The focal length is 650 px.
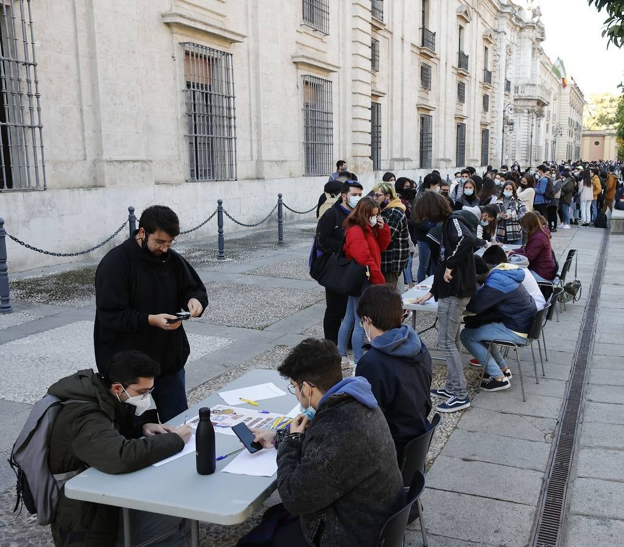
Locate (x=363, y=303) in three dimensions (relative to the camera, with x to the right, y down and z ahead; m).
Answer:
(0.29, 0.17, 3.58)

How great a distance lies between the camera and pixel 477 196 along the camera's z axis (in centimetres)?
1080

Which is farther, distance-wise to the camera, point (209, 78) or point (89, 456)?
point (209, 78)

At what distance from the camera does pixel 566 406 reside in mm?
5336

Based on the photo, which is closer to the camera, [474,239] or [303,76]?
[474,239]

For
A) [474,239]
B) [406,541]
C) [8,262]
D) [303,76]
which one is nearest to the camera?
[406,541]

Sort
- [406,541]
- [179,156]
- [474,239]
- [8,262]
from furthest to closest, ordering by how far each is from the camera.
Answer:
[179,156]
[8,262]
[474,239]
[406,541]

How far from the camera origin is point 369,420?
2.50 metres

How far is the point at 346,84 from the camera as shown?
20.2m

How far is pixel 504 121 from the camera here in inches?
1673

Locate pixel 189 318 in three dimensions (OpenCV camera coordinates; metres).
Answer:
(-0.73, 0.27, 3.84)

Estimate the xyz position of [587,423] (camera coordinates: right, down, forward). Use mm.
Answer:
(2134, 1160, 5012)

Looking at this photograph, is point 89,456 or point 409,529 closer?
point 89,456

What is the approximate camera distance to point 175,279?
13.1 feet

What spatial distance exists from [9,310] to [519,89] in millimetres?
50633

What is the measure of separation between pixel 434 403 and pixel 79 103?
8.77 metres

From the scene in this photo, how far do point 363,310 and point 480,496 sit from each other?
1396 millimetres

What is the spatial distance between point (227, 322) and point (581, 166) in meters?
28.1

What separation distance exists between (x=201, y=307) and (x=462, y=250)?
2.23 meters

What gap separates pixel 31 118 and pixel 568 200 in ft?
47.0

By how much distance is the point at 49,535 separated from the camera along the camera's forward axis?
3389mm

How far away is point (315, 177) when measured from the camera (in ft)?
61.4

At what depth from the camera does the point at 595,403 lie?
5410 mm
